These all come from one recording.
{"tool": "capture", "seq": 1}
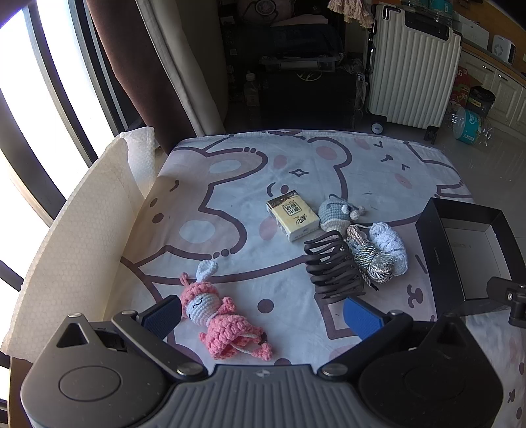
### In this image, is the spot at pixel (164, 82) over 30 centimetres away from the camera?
Yes.

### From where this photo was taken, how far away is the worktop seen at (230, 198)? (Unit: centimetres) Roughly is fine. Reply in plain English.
From the viewpoint of this photo, the worktop seen at (230, 198) is 44 centimetres away.

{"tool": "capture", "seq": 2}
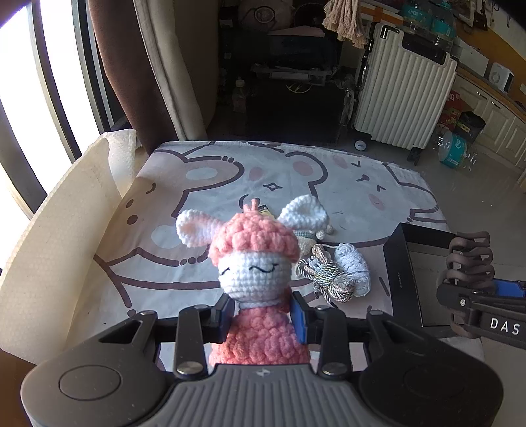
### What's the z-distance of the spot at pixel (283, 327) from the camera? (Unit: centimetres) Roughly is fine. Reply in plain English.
From where the picture was taken, the spot at pixel (283, 327) is about 13 centimetres away.

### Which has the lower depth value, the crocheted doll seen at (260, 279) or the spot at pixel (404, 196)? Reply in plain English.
Measured from the camera, the closer of the crocheted doll seen at (260, 279) and the spot at pixel (404, 196) is the crocheted doll seen at (260, 279).

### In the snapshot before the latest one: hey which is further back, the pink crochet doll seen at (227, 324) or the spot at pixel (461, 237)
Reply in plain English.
Measured from the camera, the farther of the pink crochet doll seen at (227, 324) and the spot at pixel (461, 237) is the spot at pixel (461, 237).

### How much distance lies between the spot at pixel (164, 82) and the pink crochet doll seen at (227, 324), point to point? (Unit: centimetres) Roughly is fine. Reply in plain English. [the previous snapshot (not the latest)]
The spot at pixel (164, 82) and the pink crochet doll seen at (227, 324) sit about 46 centimetres from each other.

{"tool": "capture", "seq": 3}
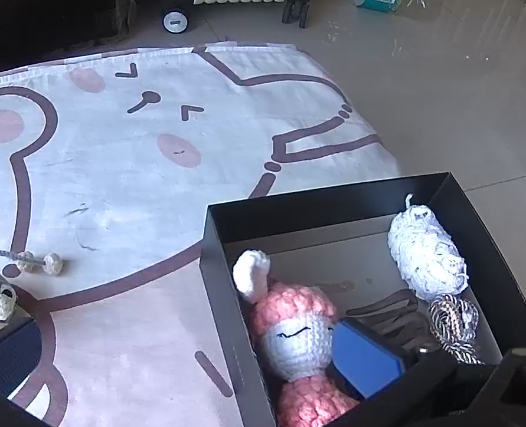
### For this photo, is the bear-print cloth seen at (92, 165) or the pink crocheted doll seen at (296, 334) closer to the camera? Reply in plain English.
Between the pink crocheted doll seen at (296, 334) and the bear-print cloth seen at (92, 165), the nearer to the camera turns out to be the pink crocheted doll.

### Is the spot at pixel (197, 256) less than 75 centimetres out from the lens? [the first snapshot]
Yes.

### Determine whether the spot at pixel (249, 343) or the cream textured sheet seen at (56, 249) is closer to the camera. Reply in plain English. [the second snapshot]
Of the spot at pixel (249, 343) and the cream textured sheet seen at (56, 249), the shallower in depth is the spot at pixel (249, 343).

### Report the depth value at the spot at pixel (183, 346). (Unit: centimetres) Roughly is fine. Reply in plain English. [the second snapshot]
The spot at pixel (183, 346) lies at roughly 7 centimetres from the camera.

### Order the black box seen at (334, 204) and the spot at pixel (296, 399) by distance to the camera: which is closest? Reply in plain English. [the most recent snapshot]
When the black box seen at (334, 204) and the spot at pixel (296, 399) are compared by distance to the camera, the closer is the spot at pixel (296, 399).

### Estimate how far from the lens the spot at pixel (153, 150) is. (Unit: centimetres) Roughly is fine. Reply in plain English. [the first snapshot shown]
The estimated depth of the spot at pixel (153, 150) from the camera is 44 centimetres.

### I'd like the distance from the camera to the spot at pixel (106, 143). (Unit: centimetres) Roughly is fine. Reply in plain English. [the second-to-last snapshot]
Relative to the camera, the spot at pixel (106, 143) sits at a depth of 35 centimetres.

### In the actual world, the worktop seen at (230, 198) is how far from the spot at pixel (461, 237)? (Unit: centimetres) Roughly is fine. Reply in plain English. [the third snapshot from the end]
The distance separating the worktop seen at (230, 198) and the spot at pixel (461, 237) is roughly 45 centimetres.

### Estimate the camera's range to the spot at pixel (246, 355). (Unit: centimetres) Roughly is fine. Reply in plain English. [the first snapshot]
Seen from the camera, the spot at pixel (246, 355) lies at a depth of 28 centimetres.

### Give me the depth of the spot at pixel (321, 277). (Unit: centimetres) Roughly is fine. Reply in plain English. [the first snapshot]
The camera sees the spot at pixel (321, 277) at a depth of 29 centimetres.

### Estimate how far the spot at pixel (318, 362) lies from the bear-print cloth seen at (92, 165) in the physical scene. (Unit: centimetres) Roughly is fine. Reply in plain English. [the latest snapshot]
The Euclidean distance from the bear-print cloth seen at (92, 165) to the spot at pixel (318, 362) measures 25 centimetres.

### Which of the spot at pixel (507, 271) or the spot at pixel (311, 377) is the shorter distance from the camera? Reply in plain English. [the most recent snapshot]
When the spot at pixel (507, 271) and the spot at pixel (311, 377) are compared by distance to the camera, the closer is the spot at pixel (311, 377).

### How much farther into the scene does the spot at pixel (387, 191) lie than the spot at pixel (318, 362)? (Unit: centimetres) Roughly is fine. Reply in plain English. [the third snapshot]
The depth gap between the spot at pixel (318, 362) and the farther spot at pixel (387, 191) is 9 centimetres.

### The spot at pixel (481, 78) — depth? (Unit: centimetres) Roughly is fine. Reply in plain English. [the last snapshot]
The spot at pixel (481, 78) lies at roughly 94 centimetres from the camera.

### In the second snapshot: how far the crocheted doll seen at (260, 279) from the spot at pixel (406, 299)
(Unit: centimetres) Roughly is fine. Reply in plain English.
In the real scene, the crocheted doll seen at (260, 279) and the spot at pixel (406, 299) are separated by 28 centimetres, point to point.

